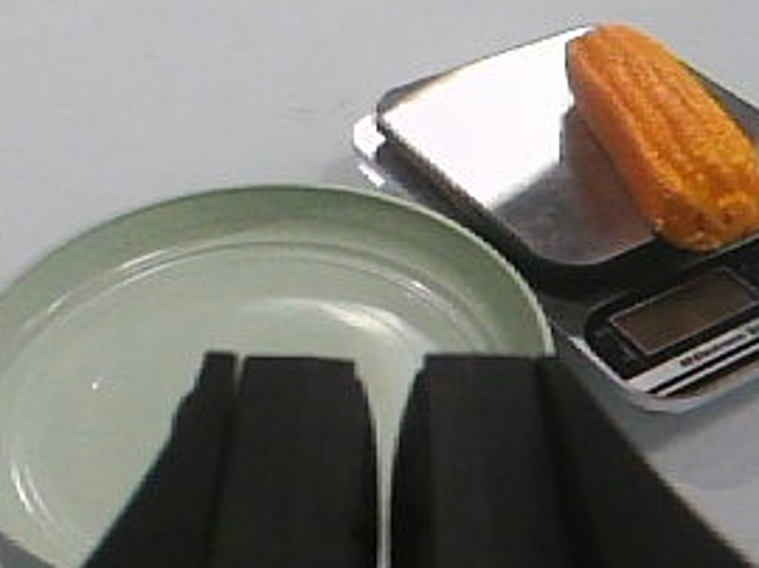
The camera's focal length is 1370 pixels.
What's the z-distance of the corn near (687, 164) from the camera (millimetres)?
464 millimetres

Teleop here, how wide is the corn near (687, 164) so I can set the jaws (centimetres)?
4.3 centimetres

